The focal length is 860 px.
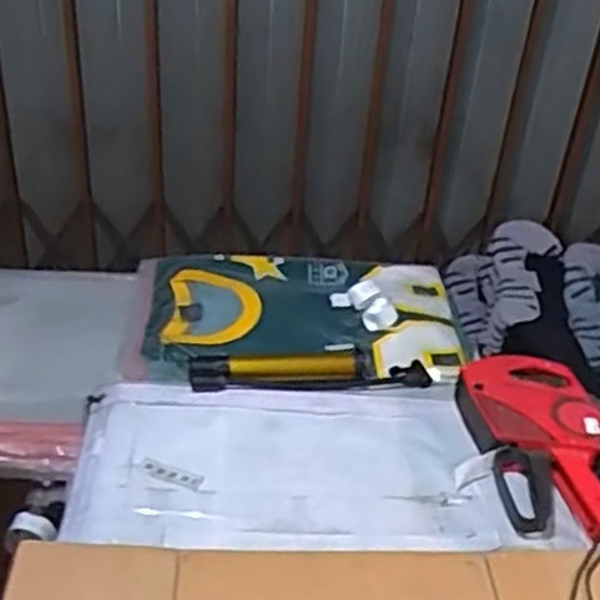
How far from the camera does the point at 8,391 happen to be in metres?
1.02

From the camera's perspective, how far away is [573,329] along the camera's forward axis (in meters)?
1.03

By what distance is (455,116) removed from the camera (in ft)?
6.85

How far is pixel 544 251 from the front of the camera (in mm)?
1088

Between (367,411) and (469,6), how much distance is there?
137.4 cm

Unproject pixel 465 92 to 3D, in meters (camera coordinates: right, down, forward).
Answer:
(0.391, -0.482, 2.067)

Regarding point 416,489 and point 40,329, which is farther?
point 40,329

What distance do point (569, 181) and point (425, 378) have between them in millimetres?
1380

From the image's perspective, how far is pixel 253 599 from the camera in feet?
2.18

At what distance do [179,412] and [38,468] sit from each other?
19.0 centimetres

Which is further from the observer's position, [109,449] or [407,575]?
[109,449]

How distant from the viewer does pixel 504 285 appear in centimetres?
104.6

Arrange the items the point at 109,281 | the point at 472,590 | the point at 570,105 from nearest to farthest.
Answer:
the point at 472,590
the point at 109,281
the point at 570,105

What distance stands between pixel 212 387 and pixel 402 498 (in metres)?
0.23

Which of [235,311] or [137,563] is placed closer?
[137,563]

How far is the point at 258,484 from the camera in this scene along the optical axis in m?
0.78

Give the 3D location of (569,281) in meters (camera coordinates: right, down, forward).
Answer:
(0.338, -0.022, 1.082)

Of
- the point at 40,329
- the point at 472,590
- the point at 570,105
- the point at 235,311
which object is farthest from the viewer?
the point at 570,105

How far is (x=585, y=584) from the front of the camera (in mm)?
676

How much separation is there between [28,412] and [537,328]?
604 mm

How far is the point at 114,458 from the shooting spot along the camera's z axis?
2.587 feet

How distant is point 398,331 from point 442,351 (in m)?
0.06

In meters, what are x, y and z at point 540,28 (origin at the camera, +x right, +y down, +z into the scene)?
(0.548, -0.614, 2.010)
